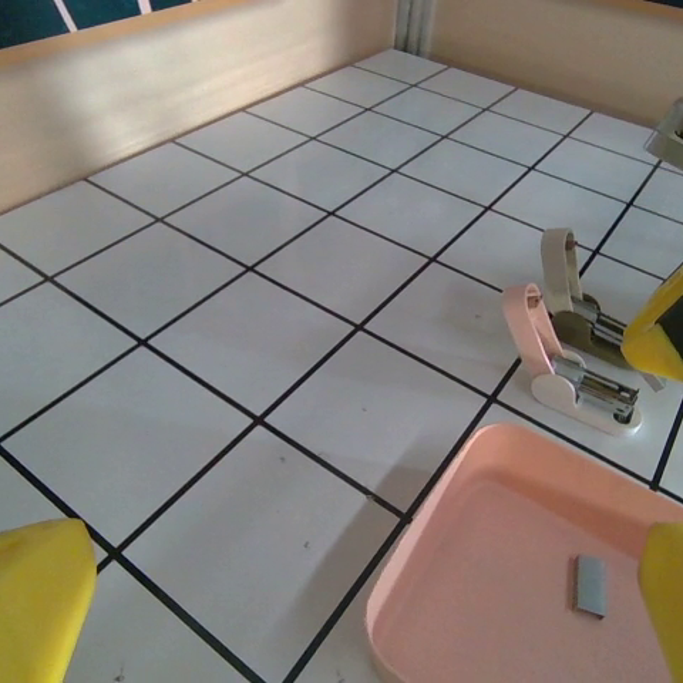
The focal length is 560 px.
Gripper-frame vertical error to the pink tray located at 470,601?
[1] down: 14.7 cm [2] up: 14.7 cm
1

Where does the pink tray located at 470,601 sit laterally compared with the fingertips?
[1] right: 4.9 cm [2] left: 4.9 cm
1

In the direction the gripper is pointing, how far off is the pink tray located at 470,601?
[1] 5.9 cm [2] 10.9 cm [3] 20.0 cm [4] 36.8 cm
2

